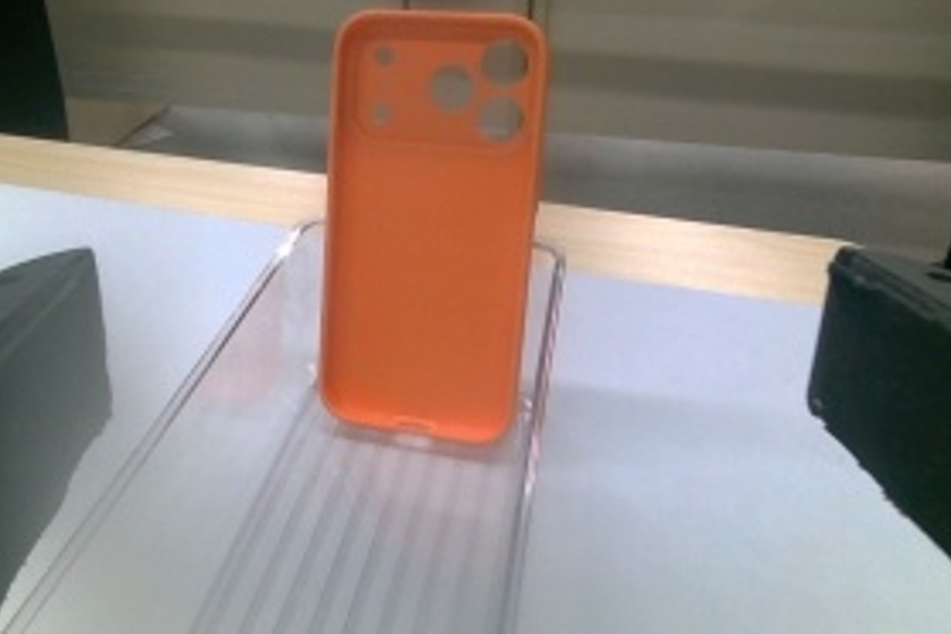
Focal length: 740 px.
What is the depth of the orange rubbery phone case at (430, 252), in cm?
27.2
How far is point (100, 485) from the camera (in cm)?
27.0
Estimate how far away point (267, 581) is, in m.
0.235
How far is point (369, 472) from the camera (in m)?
0.271
